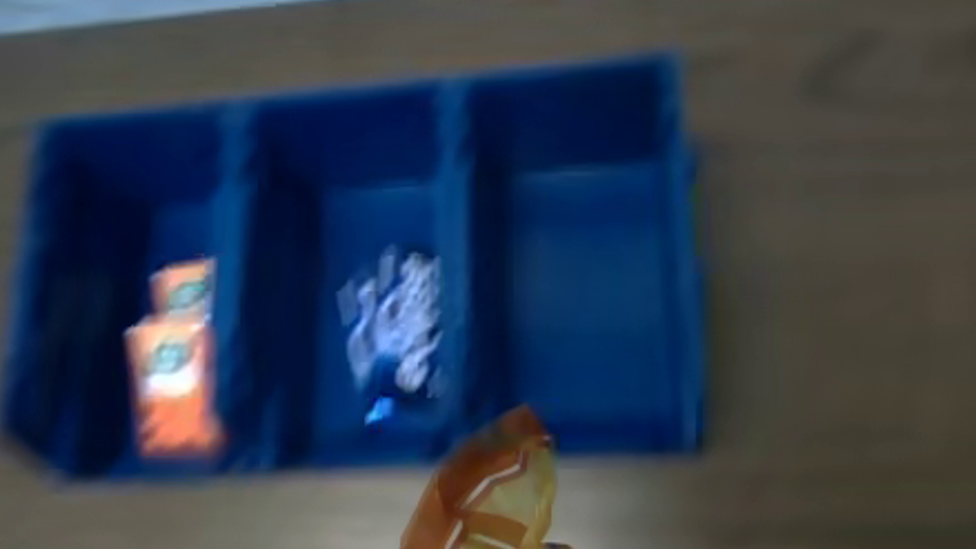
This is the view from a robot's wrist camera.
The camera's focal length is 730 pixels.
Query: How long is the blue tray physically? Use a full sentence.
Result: The length of the blue tray is about 29.1 centimeters.
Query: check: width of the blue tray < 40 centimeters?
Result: Yes
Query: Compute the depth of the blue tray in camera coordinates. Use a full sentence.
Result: From where the picture was taken, the blue tray is about 38.5 centimeters away.
